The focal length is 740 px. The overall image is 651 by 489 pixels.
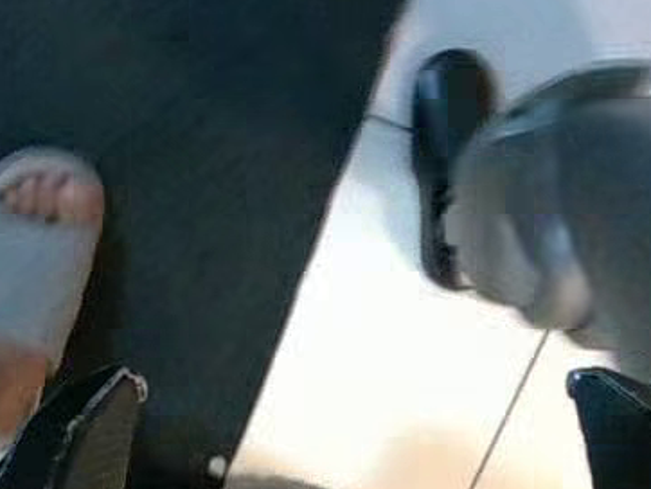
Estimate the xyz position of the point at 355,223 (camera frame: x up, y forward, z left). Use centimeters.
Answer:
(1.8, 62.6, -2.5)

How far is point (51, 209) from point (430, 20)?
33.7cm

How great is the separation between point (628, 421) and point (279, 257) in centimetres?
54.0

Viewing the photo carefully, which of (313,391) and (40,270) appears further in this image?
(313,391)

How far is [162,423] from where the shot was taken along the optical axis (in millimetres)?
650

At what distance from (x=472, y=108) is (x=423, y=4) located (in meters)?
0.096

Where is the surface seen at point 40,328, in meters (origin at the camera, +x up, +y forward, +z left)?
(-0.063, 0.544, 0.215)

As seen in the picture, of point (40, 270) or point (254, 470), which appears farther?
point (254, 470)

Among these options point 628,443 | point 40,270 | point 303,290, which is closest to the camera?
point 628,443

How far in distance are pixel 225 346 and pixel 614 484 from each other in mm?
559

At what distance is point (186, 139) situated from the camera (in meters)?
0.608

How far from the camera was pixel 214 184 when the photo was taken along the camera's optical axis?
615mm

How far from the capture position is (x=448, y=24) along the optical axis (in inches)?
23.82

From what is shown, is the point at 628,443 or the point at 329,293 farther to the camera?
the point at 329,293

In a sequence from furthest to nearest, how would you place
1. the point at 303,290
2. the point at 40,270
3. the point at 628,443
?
the point at 303,290
the point at 40,270
the point at 628,443

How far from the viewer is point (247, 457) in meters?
0.661

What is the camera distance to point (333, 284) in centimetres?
63.5

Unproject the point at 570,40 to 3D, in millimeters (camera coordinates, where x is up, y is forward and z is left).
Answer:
(165, 610, -199)

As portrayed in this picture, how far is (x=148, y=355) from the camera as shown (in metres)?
0.636

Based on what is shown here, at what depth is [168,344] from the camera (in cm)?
63.6

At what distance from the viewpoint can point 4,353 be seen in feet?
1.701

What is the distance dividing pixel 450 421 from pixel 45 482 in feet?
2.033

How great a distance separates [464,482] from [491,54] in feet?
1.253
